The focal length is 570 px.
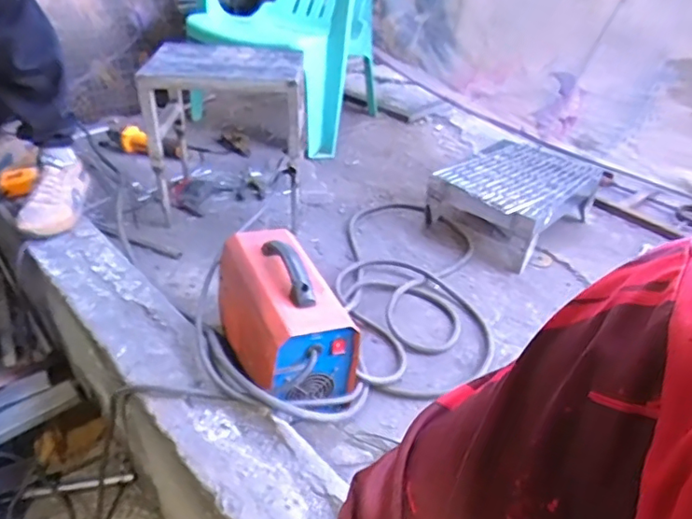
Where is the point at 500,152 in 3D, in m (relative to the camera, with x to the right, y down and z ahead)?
(0.407, -0.281, 1.493)

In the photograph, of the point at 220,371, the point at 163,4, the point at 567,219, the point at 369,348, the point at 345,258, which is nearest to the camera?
the point at 220,371

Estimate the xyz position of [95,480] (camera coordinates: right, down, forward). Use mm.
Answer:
(-480, 423, 1087)

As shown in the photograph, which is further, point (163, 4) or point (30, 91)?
point (163, 4)

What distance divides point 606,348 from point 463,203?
118.3 centimetres

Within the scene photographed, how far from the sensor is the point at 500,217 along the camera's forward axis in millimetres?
1280

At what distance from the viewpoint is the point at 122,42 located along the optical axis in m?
1.80

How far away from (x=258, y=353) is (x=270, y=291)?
0.10m

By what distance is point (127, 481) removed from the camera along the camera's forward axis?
3.582 ft

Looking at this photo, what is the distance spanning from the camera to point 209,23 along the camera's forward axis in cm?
178.1

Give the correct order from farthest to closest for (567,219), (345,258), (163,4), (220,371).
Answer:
1. (163,4)
2. (567,219)
3. (345,258)
4. (220,371)

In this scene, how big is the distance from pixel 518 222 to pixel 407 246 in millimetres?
259

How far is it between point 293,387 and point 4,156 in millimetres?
978

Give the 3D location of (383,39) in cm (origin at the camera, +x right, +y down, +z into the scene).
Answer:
(14.4, -83.7, 216.1)

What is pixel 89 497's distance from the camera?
1070 mm

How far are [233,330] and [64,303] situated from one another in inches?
12.34

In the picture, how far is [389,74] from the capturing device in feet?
7.17

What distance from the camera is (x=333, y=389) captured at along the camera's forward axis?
0.90m

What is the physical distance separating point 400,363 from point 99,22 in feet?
4.73

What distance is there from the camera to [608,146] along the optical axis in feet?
5.18

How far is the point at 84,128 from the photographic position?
1651mm

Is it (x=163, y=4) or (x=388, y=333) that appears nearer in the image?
(x=388, y=333)

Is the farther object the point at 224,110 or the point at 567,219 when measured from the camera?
the point at 224,110
